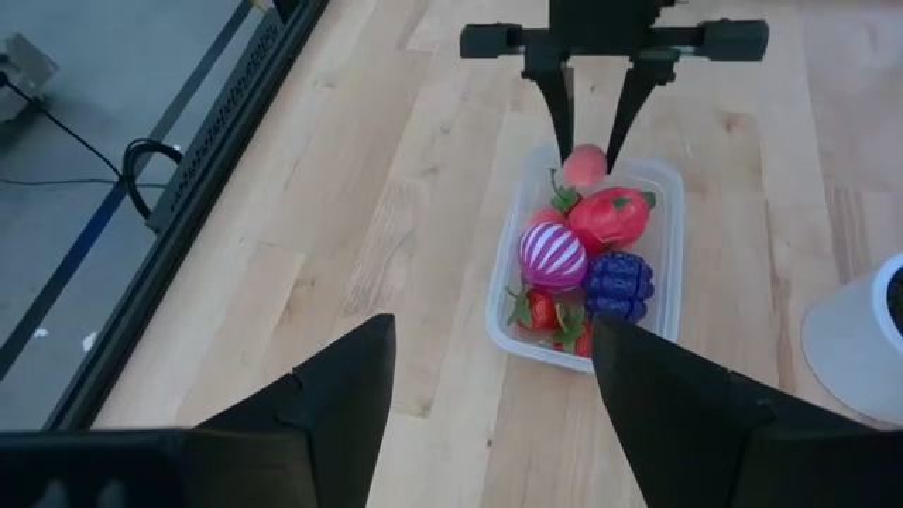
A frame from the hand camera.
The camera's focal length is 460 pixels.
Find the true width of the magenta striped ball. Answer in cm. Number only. 4.8
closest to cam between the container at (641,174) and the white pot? white pot
